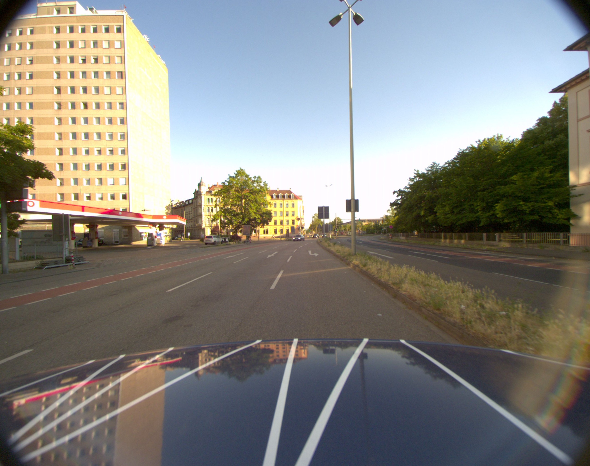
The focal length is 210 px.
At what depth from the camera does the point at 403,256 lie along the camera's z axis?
1332 cm

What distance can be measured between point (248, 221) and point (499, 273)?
43.9 m

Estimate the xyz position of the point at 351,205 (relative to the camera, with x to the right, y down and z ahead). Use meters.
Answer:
(3.13, -1.71, 11.79)

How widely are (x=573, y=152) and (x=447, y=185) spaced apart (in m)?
8.94

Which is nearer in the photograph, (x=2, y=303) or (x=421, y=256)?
(x=2, y=303)

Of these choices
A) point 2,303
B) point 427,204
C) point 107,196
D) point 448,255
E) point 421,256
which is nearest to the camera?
point 2,303

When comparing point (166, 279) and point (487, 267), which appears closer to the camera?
point (166, 279)

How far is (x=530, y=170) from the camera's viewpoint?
63.8 feet

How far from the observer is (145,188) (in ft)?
136

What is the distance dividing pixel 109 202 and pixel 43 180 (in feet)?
116

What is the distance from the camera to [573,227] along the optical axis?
53.0ft

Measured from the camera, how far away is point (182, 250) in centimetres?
2365

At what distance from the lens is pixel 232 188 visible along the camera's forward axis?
44.1 m

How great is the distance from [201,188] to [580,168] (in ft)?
278

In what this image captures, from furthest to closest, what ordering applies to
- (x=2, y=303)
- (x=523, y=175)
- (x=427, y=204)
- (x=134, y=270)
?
(x=427, y=204)
(x=523, y=175)
(x=134, y=270)
(x=2, y=303)

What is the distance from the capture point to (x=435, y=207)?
27166 mm

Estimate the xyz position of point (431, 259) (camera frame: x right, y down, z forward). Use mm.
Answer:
(7713, 1396, 11804)

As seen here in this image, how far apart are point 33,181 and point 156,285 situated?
9.10 metres

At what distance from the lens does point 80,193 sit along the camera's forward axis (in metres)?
37.9

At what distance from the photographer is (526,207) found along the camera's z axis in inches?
664

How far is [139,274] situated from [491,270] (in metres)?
15.6

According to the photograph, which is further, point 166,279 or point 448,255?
point 448,255

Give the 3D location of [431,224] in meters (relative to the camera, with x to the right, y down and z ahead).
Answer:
(18.48, -1.52, 28.21)
